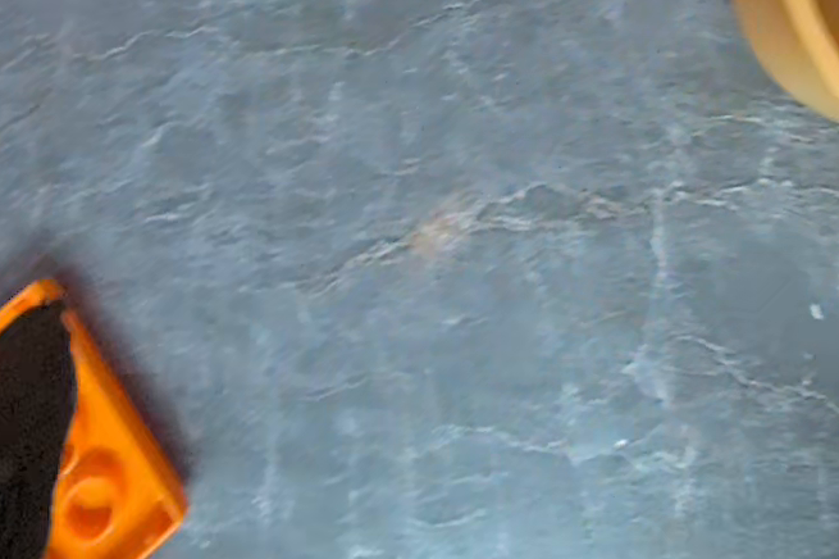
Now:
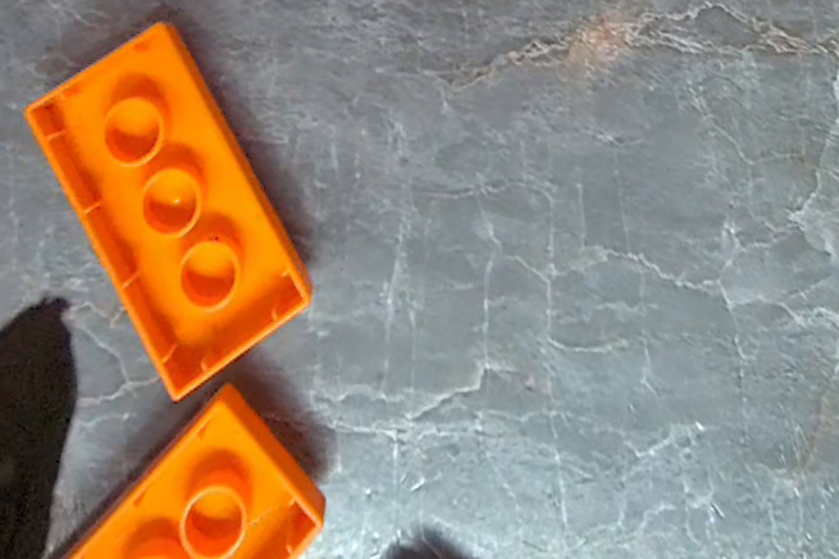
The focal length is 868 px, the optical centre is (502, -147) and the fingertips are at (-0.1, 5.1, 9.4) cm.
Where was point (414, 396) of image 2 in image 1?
out of view
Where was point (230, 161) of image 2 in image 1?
[106, 397]
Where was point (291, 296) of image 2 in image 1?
[165, 519]
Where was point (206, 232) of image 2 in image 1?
[88, 468]
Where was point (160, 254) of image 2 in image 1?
[47, 494]
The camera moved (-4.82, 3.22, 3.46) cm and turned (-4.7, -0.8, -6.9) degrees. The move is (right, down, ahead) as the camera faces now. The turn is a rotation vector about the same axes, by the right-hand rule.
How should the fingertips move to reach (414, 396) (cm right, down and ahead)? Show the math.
Same point in image 1: out of view, so can't triangulate
Depth by eye ~ 19.3 cm
Right of the camera ~ -2.0 cm
Down from the camera ~ 11.3 cm
Offset = (right, down, depth) - fingertips = (-2.0, 11.3, 19.3) - (-0.1, 5.1, 9.4) = (-1.9, 6.2, 9.9) cm
Between the fingers? no
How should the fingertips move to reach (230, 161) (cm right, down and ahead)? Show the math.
Same point in image 1: (106, 397)
Lens distortion: small
With the camera's turn undone = (106, 397) rotated by (4.7, 0.8, 6.9) degrees = (82, 252)
Shift in x = 82 - 230 = -148 px
Pixels from centre = 82 - 502 = -420 px
Depth = (focal length * move right - pixels from centre * move ahead) / shift = (868 * (-4.82) - (-420) * 3.46) / (-148) = (-4183.76 - (-1453.2)) / (-148) = -2730.56 / (-148) = 18.4 cm
Right of the camera ~ -5.8 cm
Down from the camera ~ 6.1 cm
Offset = (right, down, depth) - fingertips = (-5.8, 6.1, 18.4) - (-0.1, 5.1, 9.4) = (-5.7, 1.0, 9.0) cm
Between the fingers? no
